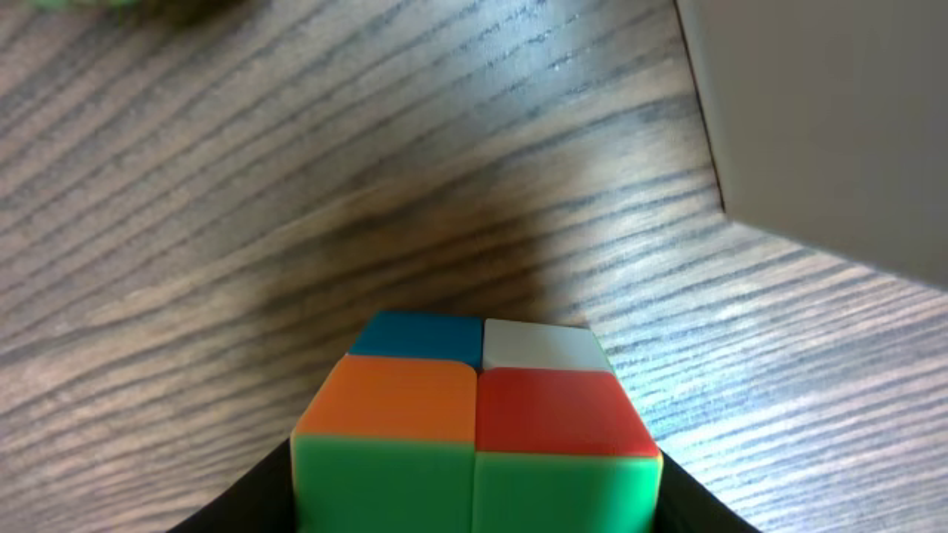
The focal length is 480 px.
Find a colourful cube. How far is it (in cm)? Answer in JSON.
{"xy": [442, 450], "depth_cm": 6.3}
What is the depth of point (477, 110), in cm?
9.9
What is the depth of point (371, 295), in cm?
11.0
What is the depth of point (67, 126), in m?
0.103
